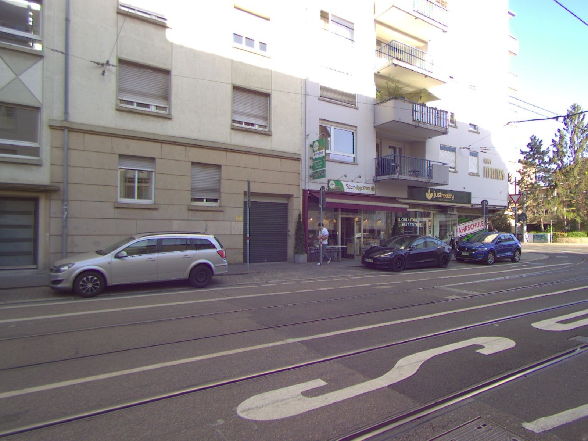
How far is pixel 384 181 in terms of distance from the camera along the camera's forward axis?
19378 millimetres

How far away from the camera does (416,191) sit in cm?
2065

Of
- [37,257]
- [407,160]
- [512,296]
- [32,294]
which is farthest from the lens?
[407,160]

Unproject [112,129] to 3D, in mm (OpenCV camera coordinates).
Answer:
(-6196, -2983, 12839)

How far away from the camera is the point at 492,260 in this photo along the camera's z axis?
59.1ft

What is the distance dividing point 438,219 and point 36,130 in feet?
72.6

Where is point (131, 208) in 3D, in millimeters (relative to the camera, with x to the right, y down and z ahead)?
(-5740, -409, 13178)

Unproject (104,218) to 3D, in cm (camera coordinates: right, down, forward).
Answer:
(-644, -8, 1276)

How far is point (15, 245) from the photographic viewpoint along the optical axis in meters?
12.0

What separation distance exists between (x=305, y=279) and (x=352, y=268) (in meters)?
3.15

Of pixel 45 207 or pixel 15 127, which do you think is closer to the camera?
pixel 45 207

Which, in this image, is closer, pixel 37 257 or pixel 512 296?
pixel 512 296

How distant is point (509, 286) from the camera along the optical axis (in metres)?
9.37

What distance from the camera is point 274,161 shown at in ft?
52.8

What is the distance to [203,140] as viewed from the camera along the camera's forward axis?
14.4 metres

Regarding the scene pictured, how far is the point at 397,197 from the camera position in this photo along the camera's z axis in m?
19.9

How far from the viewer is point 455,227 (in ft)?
81.7

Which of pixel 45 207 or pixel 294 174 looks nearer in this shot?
pixel 45 207

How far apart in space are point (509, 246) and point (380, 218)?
6807mm

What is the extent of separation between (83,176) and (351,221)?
11.9 metres

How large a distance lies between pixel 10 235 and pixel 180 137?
241 inches

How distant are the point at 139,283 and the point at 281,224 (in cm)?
744

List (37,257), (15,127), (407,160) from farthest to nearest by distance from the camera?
(407,160)
(15,127)
(37,257)
